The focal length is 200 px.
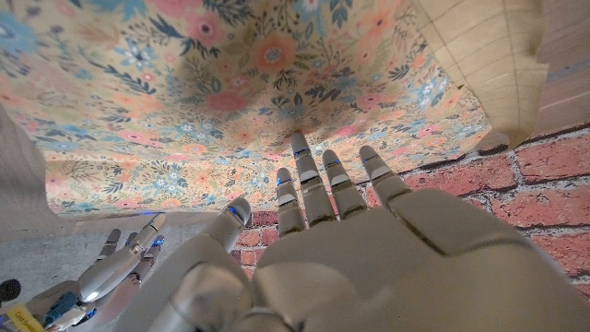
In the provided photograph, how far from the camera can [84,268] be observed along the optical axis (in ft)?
2.272

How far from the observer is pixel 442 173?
0.440 meters

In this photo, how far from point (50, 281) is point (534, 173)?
4.053 ft

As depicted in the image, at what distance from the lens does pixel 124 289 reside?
0.947ft

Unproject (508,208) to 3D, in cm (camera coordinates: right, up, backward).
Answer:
(39.3, -6.2, -37.0)

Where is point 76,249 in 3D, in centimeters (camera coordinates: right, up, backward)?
(-72.0, -24.1, -68.9)

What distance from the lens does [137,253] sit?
0.280 metres

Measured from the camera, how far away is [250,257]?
85.6 centimetres

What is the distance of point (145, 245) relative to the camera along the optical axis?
29.1 cm

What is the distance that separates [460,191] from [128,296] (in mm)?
606

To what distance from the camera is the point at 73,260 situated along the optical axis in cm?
67.9

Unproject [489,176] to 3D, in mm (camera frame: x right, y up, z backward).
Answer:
(379, -9, -389)

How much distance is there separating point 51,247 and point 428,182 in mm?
1104

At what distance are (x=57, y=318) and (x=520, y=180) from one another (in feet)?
2.256

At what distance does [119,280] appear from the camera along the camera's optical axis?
0.252 meters

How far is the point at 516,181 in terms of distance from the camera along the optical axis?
0.365 m
